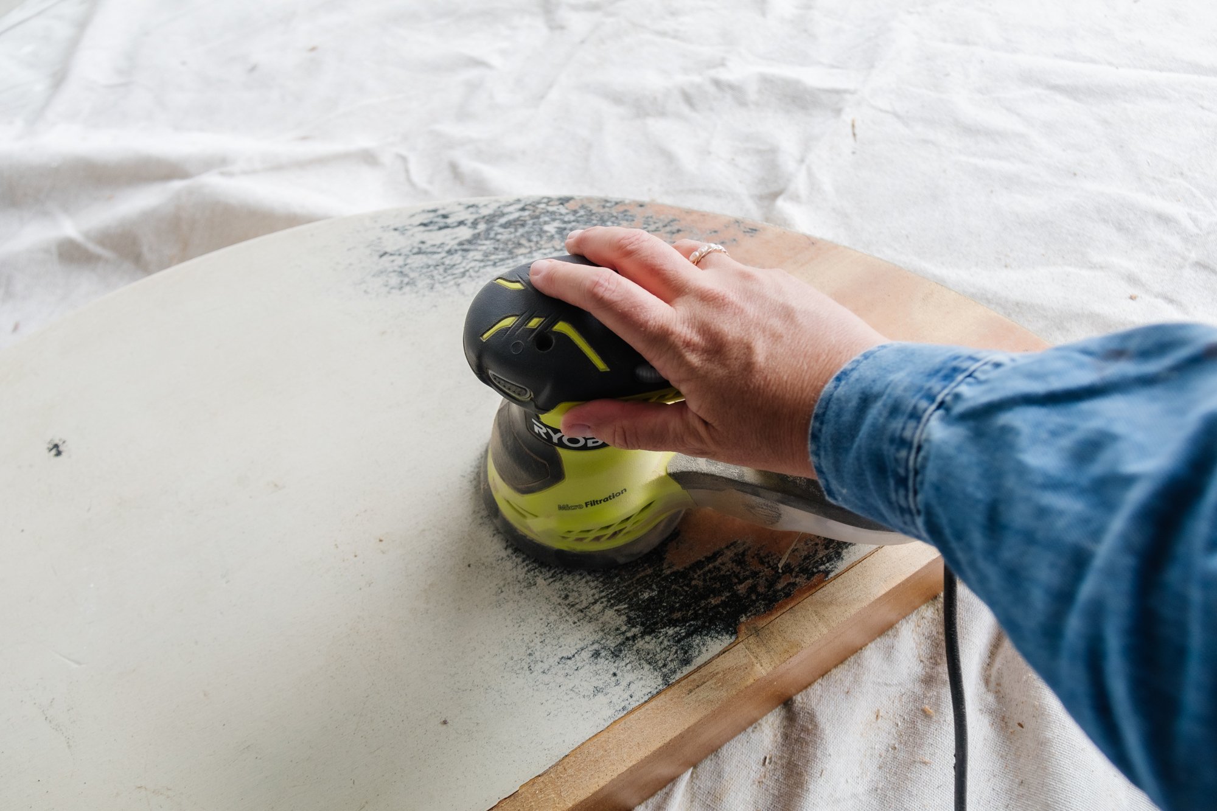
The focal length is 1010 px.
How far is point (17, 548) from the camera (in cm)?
68.0
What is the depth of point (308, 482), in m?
0.70
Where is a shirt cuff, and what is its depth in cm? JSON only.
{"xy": [886, 425], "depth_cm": 43.7}
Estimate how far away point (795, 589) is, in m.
0.65
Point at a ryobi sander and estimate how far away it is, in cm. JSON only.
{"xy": [591, 471], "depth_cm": 61.5}
